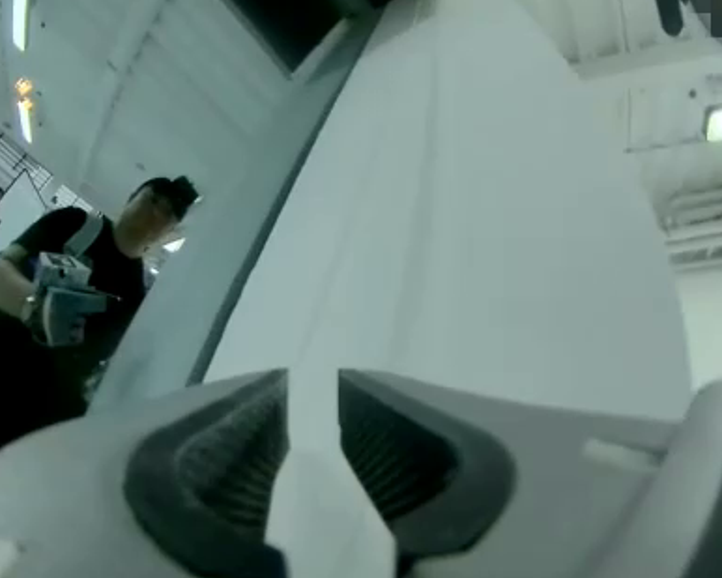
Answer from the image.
Q1. The spot at pixel column 476, row 116: less than 50 cm from camera?
A1. Yep

Q2. Say which is more distant from the camera: the spot at pixel column 322, row 318 or the spot at pixel column 281, row 255.
A2. The spot at pixel column 281, row 255

Q3. What is the range offset of the spot at pixel column 257, row 85 behind the spot at pixel column 311, row 285? Round it.
A3. 124 cm

Q4. Along the viewing direction, how far away is the spot at pixel column 547, row 193? Round it.
A4. 17 cm

Q5. I'd like the distance from the camera to the spot at pixel column 337, row 300. Round it.
A5. 22 cm

